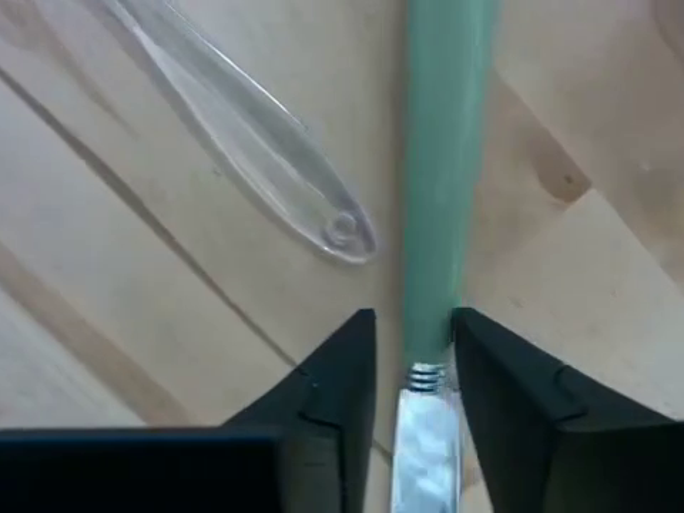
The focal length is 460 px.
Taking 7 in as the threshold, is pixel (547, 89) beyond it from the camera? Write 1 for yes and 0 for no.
0
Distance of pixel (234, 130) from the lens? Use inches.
4.5 in
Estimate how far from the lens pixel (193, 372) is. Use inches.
5.1 in
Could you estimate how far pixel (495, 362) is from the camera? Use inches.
3.1 in
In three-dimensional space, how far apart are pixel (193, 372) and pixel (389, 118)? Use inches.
3.3 in
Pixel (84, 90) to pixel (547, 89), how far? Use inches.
4.3 in
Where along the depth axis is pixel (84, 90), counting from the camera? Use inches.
4.6 in
